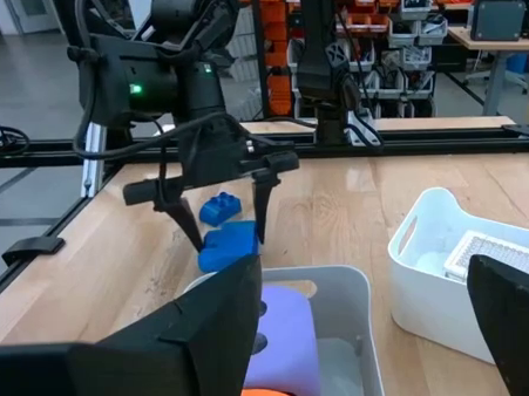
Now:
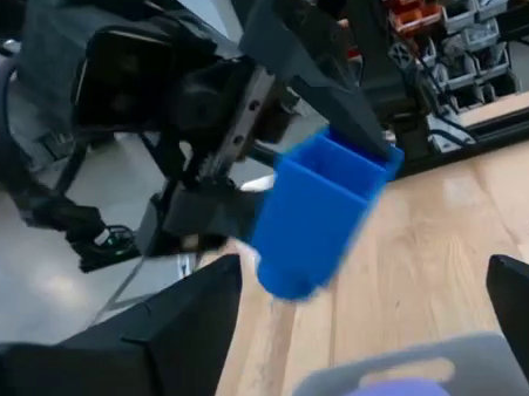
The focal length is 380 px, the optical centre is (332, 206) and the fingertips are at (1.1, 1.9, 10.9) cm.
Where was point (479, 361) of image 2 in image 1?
[334, 285]
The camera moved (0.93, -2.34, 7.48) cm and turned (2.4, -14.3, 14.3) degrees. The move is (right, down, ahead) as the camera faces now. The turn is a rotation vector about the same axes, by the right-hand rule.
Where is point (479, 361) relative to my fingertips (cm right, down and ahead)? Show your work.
In image 1: (334, 285)
Lens distortion: small
Corrected for the turn = (334, 285) rotated by (-2.4, 14.3, -14.3) degrees = (453, 290)
Shift in y = 290 − 361 = -71 px
Pixels from centre = 290 − 206 = 84 px
Depth = (focal length × move down − pixels from centre × move ahead) / shift = (380 × (-2.34) − 84 × 7.48) / (-71) = (-889.2 − 628.32) / (-71) = -1517.52 / (-71) = 21.4 cm
Right of the camera = (x − centre x) × depth / focal length = (479 − 332) × 21.4 / 380 = 8.3 cm
Down from the camera = (y − centre y) × depth / focal length = (361 − 206) × 21.4 / 380 = 8.7 cm
Offset = (right, down, depth) − fingertips = (8.3, 8.7, 21.4) − (1.1, 1.9, 10.9) = (7.2, 6.8, 10.5) cm
If I closed now, would that point be between the fingertips? no
